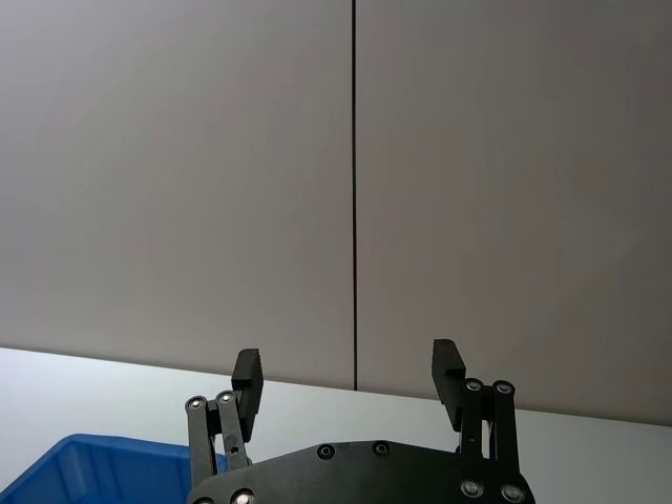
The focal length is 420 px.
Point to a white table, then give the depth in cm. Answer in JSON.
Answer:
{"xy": [85, 384], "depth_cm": 61.1}

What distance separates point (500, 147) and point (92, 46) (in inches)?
20.81

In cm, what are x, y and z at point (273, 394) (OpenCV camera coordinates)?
(-8.5, 20.2, 58.6)

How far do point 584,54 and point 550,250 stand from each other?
20.9 centimetres

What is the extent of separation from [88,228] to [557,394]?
2.308ft

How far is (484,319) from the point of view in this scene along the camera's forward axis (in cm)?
52.4

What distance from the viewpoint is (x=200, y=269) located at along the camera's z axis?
1.973 ft

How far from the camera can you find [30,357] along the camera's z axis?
0.679 metres

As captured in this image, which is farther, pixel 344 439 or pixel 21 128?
pixel 21 128

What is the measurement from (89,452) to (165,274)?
0.882 ft

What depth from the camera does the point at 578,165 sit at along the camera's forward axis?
445mm

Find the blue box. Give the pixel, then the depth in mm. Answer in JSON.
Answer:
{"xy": [95, 467], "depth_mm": 411}

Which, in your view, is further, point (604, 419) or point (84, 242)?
point (84, 242)

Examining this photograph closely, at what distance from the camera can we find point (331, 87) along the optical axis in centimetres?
48.4

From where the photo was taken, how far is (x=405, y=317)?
55.0 centimetres

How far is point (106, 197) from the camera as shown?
1.970ft

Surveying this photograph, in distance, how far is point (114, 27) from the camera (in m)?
0.521

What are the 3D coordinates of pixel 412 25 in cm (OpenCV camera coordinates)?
(8.5, -24.5, 44.4)

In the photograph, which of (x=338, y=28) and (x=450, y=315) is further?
(x=450, y=315)
